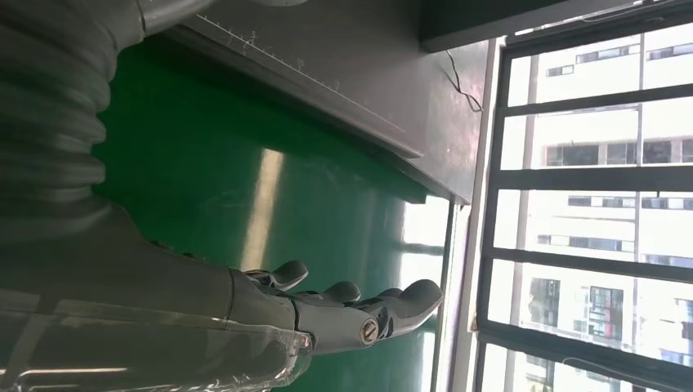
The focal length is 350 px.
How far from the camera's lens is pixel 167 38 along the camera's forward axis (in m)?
0.208

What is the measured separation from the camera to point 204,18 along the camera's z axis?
206 mm
